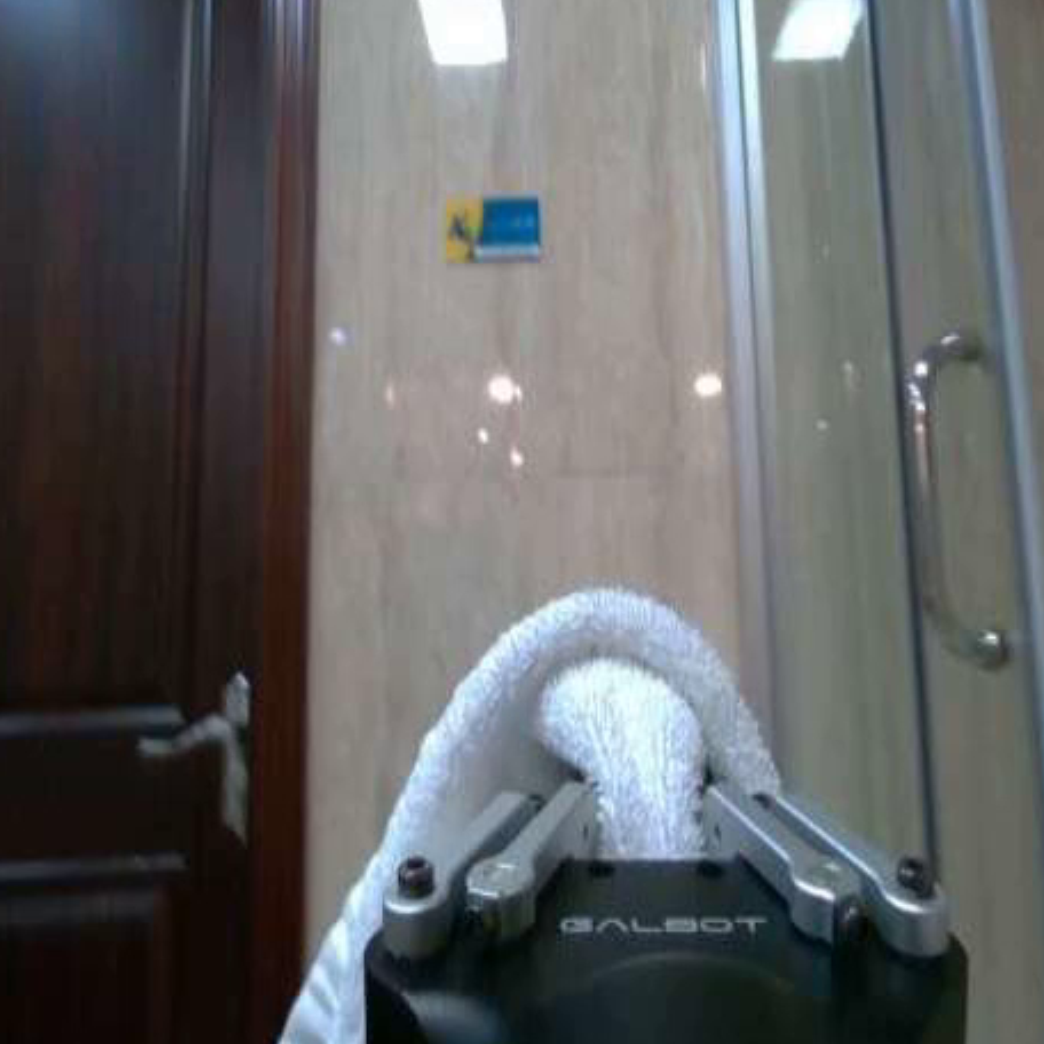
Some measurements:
[request] Depth reading at the small blue-yellow sticker?
[reply] 94.2cm.
[request] Give me the longest visible dimension of the small blue-yellow sticker.
[reply] 11.8cm.
[request] Which of these is closer to the viewer: the shower door handle located at <983, 646> or the white cloth towel?
[reply] The white cloth towel.
